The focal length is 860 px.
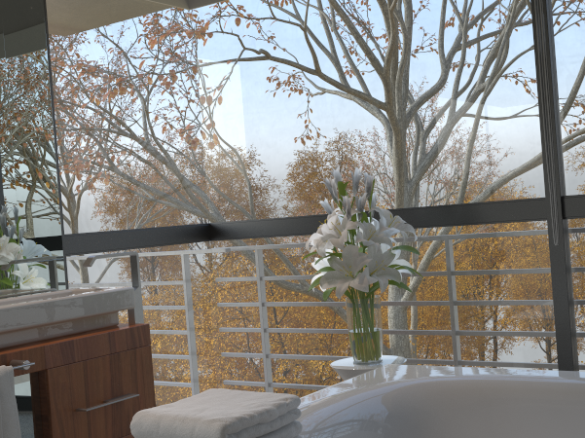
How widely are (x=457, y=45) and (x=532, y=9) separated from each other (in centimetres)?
1420

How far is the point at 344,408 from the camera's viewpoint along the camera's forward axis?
8.80ft

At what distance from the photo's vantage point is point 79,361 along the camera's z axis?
311 cm

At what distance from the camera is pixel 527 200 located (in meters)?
3.51

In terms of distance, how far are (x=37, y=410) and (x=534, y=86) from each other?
365cm

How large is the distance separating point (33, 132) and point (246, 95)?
352 centimetres

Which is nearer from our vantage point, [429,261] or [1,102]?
[1,102]

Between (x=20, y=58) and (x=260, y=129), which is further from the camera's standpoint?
(x=260, y=129)

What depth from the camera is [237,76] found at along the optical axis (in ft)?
23.0

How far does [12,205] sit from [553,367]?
15.1 feet

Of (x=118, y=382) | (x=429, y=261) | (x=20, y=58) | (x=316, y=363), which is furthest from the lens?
(x=316, y=363)

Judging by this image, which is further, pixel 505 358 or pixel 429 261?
pixel 429 261

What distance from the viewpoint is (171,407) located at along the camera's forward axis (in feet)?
7.15

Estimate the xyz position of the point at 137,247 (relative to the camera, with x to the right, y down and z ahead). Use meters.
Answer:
(-0.72, 0.13, 4.05)

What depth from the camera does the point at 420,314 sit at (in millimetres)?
58588

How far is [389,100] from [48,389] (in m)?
13.0

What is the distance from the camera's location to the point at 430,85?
5.83m

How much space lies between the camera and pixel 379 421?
2730mm

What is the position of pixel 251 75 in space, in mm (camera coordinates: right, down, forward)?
(-326, -1149, 6914)

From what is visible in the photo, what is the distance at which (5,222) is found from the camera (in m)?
3.41

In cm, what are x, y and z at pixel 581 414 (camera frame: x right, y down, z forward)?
(88, 60, 263)

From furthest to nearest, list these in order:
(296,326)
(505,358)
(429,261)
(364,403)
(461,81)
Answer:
(296,326)
(429,261)
(461,81)
(505,358)
(364,403)

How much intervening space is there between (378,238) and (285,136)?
11.1 ft
